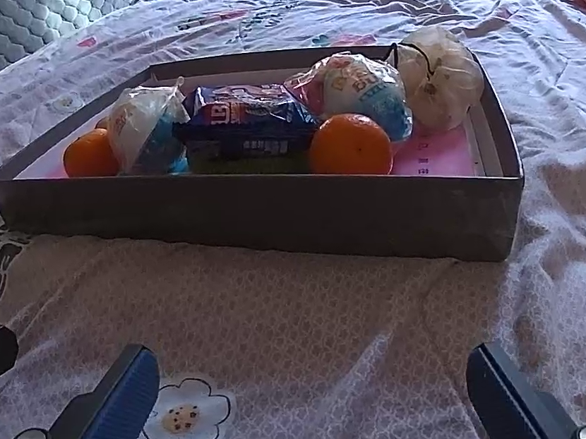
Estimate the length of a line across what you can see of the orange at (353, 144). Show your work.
Actual size ≈ 3.6 cm
Edges: (311, 144), (390, 144)
Size in the image = 390 − 311 = 79 px
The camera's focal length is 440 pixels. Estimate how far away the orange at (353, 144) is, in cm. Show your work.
Distance = focal length × actual size / size in the image = 440 × 3.6 / 79 = 20.1 cm
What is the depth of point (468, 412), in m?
0.12
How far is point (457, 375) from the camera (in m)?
0.13
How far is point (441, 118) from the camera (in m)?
0.25
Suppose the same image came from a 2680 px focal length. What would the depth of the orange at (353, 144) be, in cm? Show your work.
Distance = focal length × actual size / size in the image = 2680 × 3.6 / 79 = 122.1 cm
